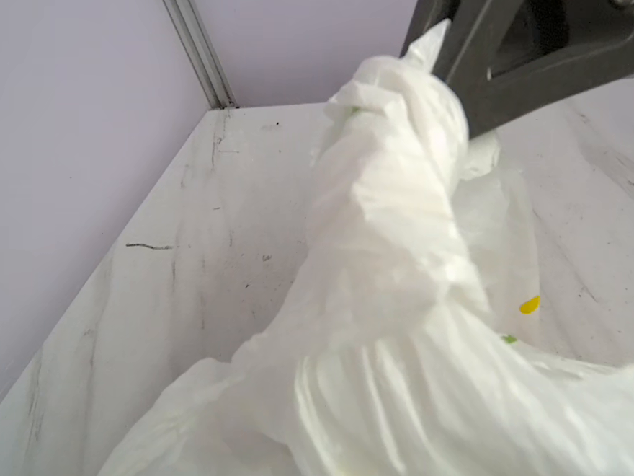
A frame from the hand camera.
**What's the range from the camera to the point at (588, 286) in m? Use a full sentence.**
Seen from the camera, the point at (588, 286) lies at a depth of 0.397 m.

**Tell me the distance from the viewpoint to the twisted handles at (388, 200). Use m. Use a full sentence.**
From the look of it, the twisted handles at (388, 200) are 0.083 m from the camera.

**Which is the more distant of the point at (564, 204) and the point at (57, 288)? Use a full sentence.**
Between the point at (564, 204) and the point at (57, 288), the more distant from the lens is the point at (57, 288).

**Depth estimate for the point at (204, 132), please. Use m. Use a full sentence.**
The estimated depth of the point at (204, 132) from the camera is 0.739 m.

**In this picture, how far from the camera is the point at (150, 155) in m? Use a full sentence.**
The range from the camera to the point at (150, 155) is 0.697 m.

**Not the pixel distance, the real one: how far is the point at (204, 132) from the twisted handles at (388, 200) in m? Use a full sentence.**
A straight line from the point at (204, 132) to the twisted handles at (388, 200) would be 0.697 m long.

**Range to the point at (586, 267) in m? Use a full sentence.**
The scene depth at the point at (586, 267) is 0.409 m.

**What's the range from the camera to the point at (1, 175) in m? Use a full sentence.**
The depth of the point at (1, 175) is 0.503 m.

